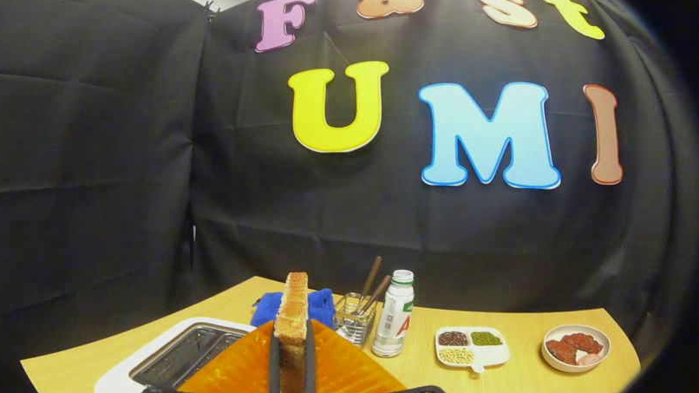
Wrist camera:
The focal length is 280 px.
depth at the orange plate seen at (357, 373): 85 mm
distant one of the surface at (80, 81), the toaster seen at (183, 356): the surface at (80, 81)
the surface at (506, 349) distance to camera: 441 mm
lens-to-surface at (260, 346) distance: 102 mm
